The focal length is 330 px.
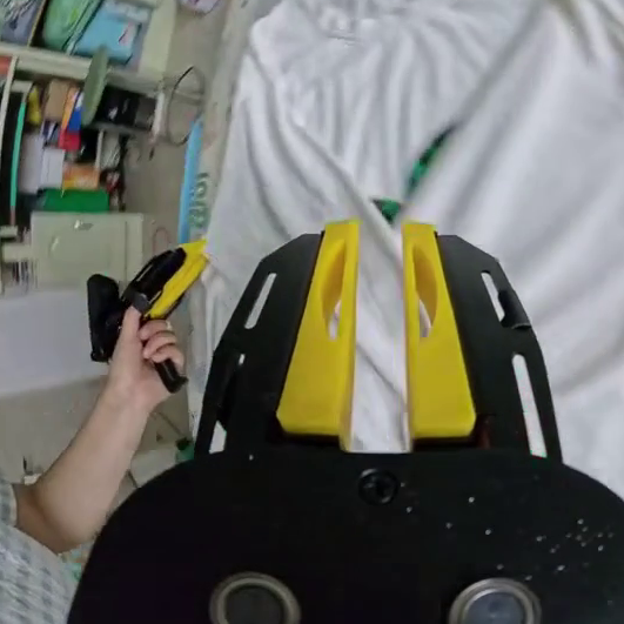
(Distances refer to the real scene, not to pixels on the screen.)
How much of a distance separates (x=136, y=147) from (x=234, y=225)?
6.697ft

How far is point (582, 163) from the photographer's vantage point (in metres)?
0.152

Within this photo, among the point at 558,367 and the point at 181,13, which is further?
the point at 181,13

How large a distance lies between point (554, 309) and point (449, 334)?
17.6 centimetres

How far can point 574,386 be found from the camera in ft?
0.596

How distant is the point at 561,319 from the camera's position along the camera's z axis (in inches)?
7.38

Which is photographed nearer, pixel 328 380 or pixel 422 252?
pixel 328 380

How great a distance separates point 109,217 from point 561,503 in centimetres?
215.2

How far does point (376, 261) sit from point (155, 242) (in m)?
1.826

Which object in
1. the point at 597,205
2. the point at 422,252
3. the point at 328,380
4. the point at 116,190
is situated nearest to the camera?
the point at 328,380

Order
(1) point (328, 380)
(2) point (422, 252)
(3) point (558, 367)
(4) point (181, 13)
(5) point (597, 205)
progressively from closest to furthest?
(1) point (328, 380), (2) point (422, 252), (5) point (597, 205), (3) point (558, 367), (4) point (181, 13)

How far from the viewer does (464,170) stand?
210 millimetres

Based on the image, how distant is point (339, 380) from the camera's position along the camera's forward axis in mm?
73

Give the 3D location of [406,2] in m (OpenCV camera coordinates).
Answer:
(0.071, -0.271, 0.200)

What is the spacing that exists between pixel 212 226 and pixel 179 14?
1.928 meters

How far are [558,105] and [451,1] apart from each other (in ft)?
0.436

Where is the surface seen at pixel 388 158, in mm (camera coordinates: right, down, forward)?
(61, -127, 249)

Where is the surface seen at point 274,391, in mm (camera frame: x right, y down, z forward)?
(-9, 17, 73)

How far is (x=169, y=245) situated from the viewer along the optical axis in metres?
1.659

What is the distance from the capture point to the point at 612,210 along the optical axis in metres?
0.147

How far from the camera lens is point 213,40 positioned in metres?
1.176

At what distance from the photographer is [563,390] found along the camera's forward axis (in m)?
0.186

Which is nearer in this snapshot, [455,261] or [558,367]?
[455,261]
